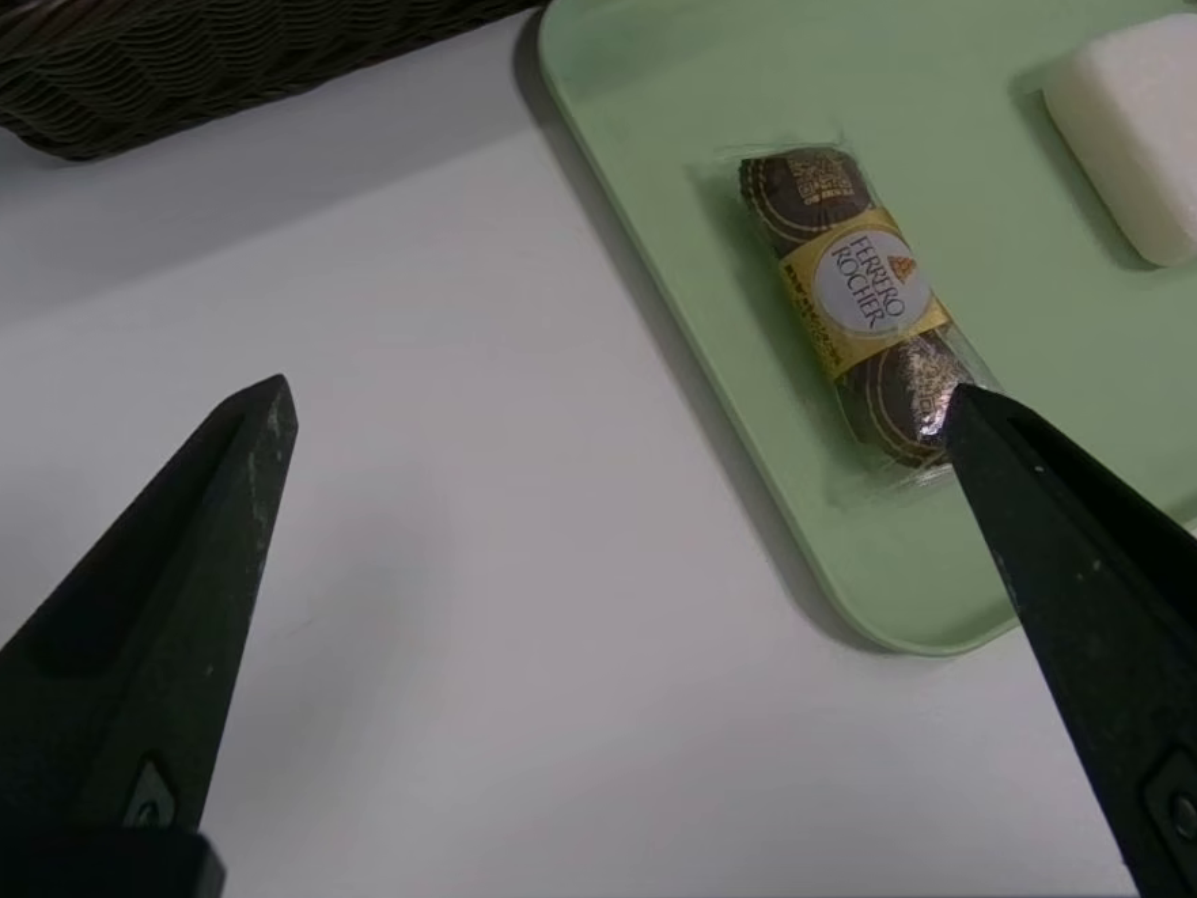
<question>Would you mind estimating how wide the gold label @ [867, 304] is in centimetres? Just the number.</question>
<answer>3.7</answer>
